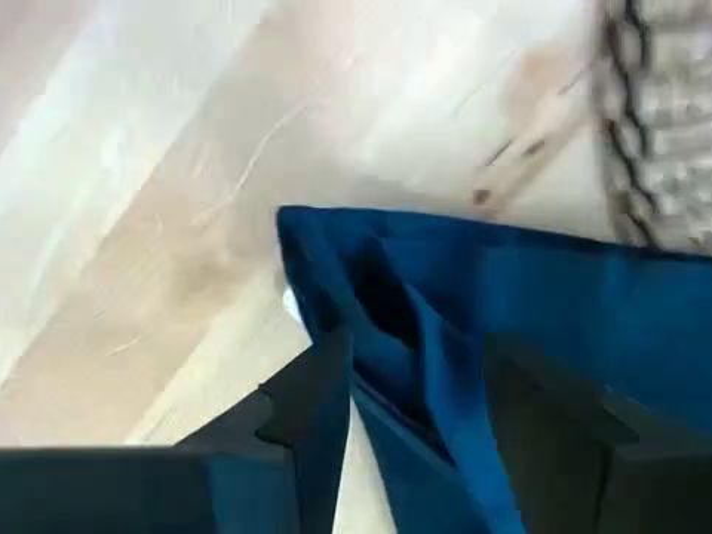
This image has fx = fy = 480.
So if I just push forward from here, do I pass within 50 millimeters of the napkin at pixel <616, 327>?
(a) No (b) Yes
(a) No
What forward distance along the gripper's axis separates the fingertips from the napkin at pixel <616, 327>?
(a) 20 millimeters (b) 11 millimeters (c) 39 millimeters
(c) 39 millimeters
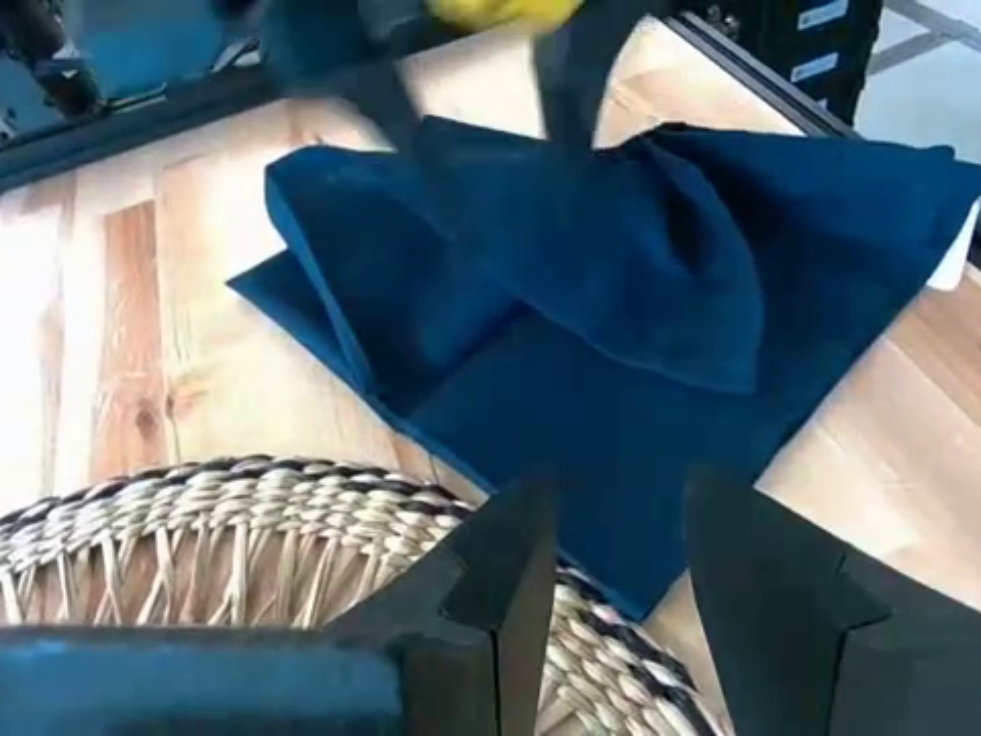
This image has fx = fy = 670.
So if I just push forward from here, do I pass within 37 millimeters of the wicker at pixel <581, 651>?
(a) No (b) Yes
(a) No
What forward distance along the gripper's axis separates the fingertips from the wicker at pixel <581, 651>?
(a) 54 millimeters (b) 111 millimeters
(a) 54 millimeters
